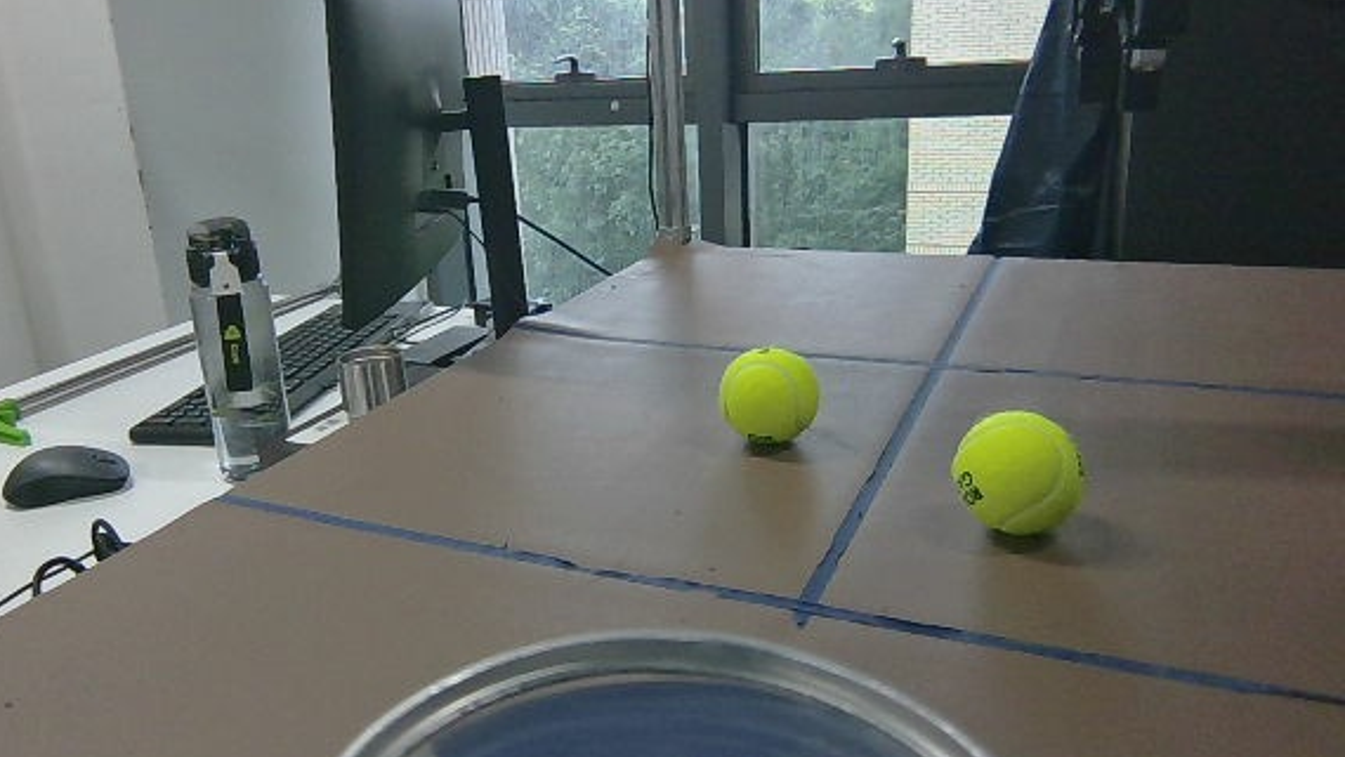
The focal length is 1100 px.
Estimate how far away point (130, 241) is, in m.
2.34
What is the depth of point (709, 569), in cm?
59.8
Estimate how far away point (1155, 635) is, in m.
0.51
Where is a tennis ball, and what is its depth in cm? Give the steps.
Location: (1018, 465)
Edges: (972, 426), (1064, 517)
Size in the image = sqrt((1064 - 972)^2 + (517 - 426)^2) = 129 px
Real size: about 6.7 cm
Depth = focal length * real size / size in the image = 1100 * 6.7 / 129 = 57.1 cm
